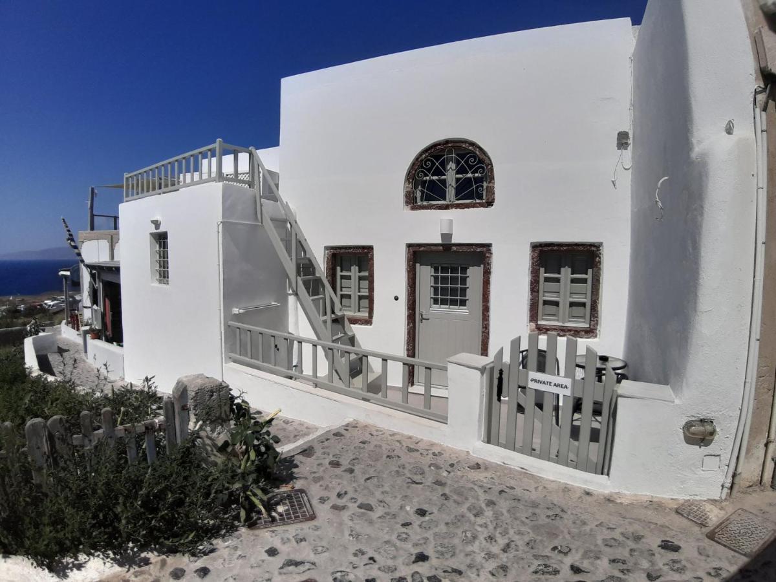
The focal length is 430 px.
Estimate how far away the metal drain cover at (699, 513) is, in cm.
320.9
